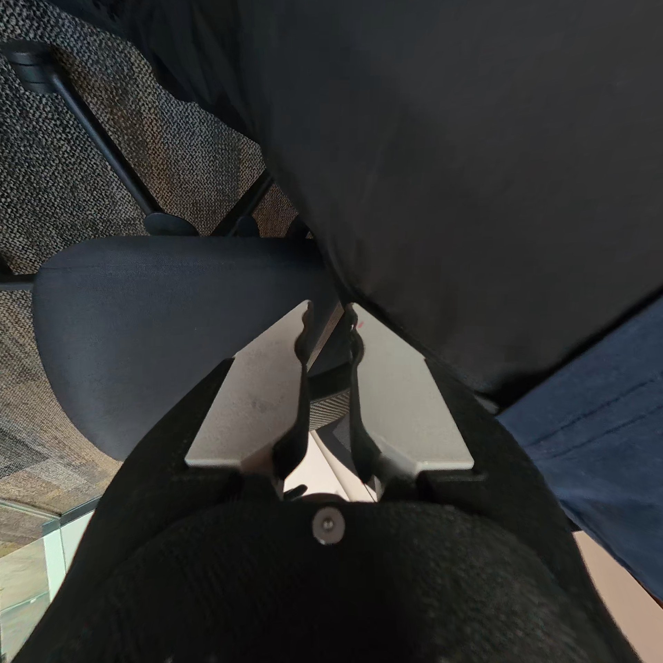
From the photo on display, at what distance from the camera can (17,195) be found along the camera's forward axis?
20.77 inches

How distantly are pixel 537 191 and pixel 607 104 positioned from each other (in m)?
0.02

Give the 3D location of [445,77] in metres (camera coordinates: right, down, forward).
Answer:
(0.033, -0.074, 0.081)

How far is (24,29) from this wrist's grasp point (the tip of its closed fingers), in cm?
66.5

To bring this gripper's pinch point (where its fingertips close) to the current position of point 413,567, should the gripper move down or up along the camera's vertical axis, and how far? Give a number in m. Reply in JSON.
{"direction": "down", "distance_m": 0.053}

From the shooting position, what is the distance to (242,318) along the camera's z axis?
1.274ft

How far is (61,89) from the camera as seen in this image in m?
0.41

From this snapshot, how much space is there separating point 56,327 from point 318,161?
0.33m

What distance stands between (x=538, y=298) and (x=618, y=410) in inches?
1.65

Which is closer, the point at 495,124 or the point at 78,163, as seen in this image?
the point at 495,124

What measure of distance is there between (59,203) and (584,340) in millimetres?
843

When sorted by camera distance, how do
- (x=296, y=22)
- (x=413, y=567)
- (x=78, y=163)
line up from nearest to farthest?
(x=413, y=567) → (x=296, y=22) → (x=78, y=163)

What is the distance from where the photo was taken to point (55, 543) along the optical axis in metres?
1.46

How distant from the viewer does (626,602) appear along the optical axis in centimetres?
151.8

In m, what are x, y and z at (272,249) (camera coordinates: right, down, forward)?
(-0.076, -0.106, 0.359)

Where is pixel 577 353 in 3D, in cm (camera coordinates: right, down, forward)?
(7.4, 0.7, 8.4)

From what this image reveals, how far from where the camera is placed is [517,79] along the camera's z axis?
7.1 cm

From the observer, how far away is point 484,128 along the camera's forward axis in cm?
8.2

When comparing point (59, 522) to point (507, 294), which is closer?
point (507, 294)

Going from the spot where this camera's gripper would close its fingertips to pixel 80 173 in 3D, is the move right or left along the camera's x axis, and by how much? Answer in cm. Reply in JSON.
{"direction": "left", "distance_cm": 49.9}

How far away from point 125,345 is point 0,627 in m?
2.19

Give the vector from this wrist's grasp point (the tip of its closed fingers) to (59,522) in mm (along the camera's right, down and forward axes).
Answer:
(-1479, 1053, 1360)

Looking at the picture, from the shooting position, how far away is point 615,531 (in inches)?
4.39

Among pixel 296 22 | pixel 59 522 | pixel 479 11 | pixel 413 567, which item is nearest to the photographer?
pixel 413 567

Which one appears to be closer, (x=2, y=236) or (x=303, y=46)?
(x=303, y=46)

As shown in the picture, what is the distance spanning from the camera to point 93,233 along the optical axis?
2.115 ft
